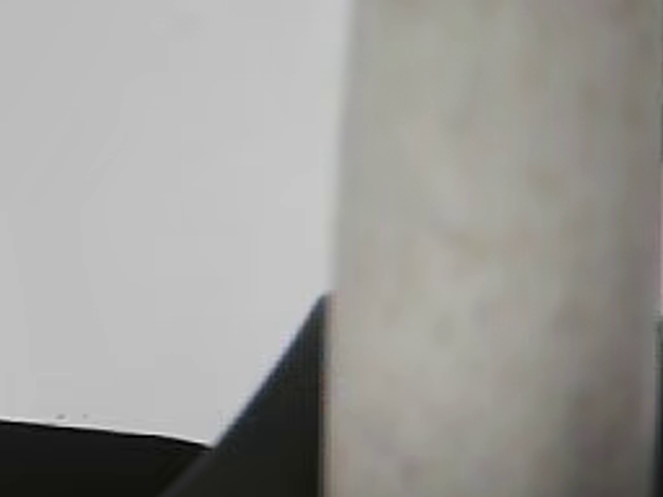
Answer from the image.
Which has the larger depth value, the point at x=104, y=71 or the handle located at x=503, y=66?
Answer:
the point at x=104, y=71
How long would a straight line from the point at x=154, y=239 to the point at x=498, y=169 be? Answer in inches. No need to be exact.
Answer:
Straight line: 8 inches.
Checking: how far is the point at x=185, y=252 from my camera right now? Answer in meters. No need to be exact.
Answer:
It's 0.28 meters away.
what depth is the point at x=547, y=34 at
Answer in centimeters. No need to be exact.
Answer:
It's 6 centimeters away.
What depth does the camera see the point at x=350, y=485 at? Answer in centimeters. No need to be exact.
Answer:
It's 7 centimeters away.
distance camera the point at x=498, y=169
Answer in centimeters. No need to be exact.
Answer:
It's 6 centimeters away.
